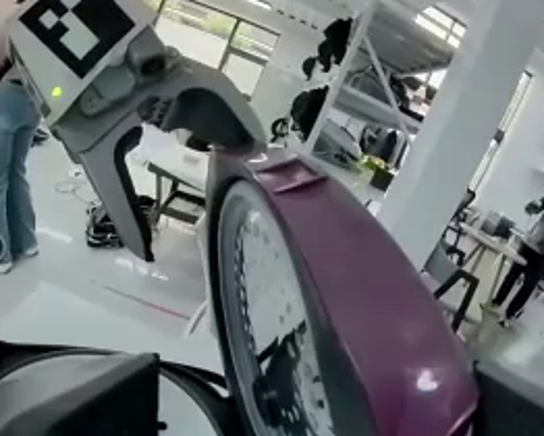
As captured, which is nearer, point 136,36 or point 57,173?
point 136,36

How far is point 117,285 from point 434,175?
179.6 centimetres

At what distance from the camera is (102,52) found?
16.6 cm

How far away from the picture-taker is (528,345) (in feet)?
7.508

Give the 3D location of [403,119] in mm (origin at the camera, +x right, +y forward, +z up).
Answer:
(610, 1333, 464)

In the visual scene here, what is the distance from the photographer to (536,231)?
2.379m

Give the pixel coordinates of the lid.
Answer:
(333, 353)

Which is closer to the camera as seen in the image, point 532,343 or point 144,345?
point 144,345

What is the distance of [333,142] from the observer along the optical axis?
1.891m

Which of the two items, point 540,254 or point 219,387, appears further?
point 540,254

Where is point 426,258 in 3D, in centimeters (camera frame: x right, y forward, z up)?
(69.5, 129.7, -18.8)

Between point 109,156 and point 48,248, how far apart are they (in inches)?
82.26

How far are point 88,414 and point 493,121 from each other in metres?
1.442

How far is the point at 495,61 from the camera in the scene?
0.973 metres

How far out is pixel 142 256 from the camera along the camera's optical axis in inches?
8.11

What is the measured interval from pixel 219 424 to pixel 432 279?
137.9 centimetres

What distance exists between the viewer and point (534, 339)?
2.463 metres

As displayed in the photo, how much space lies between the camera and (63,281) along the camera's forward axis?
1625 millimetres
